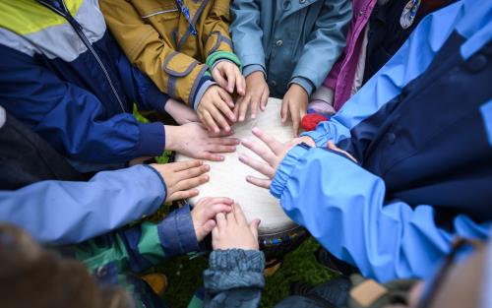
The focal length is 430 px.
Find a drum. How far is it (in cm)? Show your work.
Pixel: (254, 195)
Opposite edges: (240, 122), (270, 258)
Span in the image = √((270 − 240)² + (258 − 122)²) = 139 px
Actual span ≈ 30.0 cm
Distance = focal length × actual span ÷ span in the image = 430 × 30.0 ÷ 139 = 92.8 cm
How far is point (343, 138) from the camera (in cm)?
94.3
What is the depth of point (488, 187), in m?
0.668
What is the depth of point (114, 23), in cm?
104.5
